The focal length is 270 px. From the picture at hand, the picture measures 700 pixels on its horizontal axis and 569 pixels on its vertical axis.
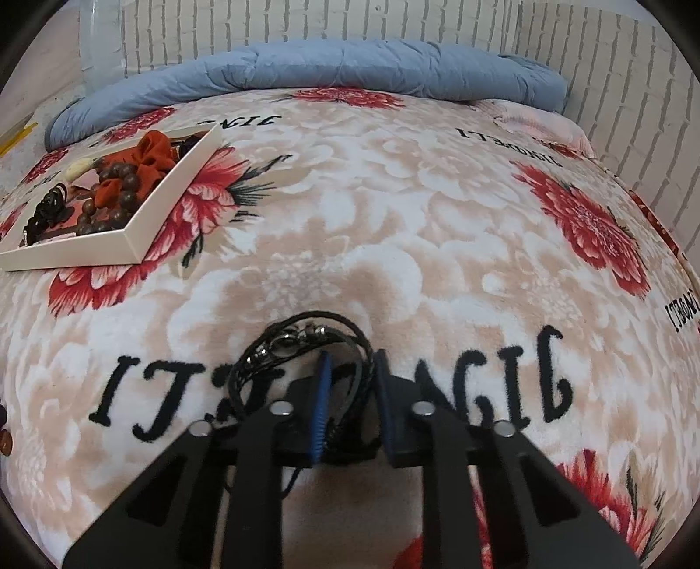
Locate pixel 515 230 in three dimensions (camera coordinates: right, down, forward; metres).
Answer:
(0.149, -0.051, 0.209)

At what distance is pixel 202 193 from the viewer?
8.67 inches

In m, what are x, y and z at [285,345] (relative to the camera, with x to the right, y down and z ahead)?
(-0.031, 0.028, 0.125)

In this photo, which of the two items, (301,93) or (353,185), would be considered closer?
(353,185)

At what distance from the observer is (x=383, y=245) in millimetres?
177

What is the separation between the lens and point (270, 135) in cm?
31.8

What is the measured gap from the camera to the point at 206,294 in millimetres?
148

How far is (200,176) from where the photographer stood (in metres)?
0.24

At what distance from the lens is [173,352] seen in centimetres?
12.1

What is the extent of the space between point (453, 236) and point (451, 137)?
0.902 ft

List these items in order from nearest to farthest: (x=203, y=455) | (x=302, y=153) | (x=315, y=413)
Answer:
(x=203, y=455) → (x=315, y=413) → (x=302, y=153)

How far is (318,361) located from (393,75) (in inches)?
29.74

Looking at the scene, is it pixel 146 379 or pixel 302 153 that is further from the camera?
pixel 302 153

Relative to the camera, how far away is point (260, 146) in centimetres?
29.2

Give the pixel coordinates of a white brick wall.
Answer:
(350, 22)

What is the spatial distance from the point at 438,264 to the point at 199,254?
166 mm

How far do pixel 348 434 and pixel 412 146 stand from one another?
1.054 ft

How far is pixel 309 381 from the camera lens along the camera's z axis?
9.2cm
